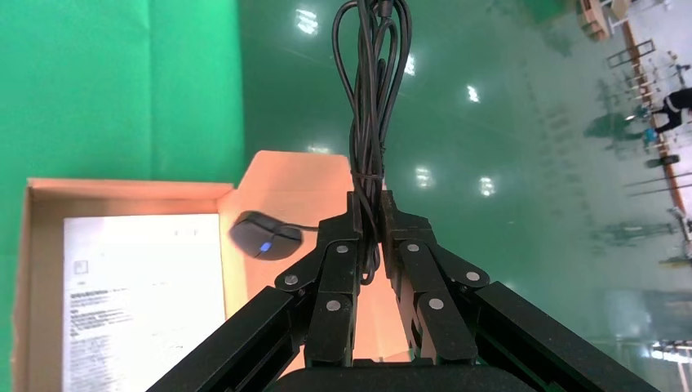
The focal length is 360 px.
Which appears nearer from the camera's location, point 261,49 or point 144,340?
point 144,340

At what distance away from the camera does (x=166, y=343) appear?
14.76 inches

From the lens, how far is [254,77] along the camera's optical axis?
1.714 ft

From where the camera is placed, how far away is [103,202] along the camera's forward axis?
0.367 m

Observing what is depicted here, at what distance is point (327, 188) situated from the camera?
1.376 ft

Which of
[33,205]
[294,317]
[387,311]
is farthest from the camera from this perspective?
[387,311]

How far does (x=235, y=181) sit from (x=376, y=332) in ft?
0.867

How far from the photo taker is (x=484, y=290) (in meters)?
0.096

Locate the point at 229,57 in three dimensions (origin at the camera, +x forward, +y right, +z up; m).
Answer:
(0.503, -0.169, 0.202)

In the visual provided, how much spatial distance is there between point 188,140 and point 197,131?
0.017 m

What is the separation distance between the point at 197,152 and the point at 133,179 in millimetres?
82

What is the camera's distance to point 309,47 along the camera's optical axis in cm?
61.0

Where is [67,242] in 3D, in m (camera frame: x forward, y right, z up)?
(0.341, -0.272, -0.041)

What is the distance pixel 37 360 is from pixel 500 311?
39.8 centimetres

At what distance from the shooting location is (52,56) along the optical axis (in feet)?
1.213

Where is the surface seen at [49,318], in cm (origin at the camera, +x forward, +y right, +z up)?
(32.1, -27.2, -10.7)

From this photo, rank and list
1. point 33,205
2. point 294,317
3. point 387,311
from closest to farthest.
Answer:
point 294,317 < point 33,205 < point 387,311

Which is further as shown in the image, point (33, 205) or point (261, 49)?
point (261, 49)

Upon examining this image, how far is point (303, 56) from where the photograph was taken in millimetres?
596

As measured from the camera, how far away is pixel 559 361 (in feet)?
0.245

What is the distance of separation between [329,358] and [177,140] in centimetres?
42.7

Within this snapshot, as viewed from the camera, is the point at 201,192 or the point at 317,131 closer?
the point at 201,192

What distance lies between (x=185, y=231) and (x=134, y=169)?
8.8 cm
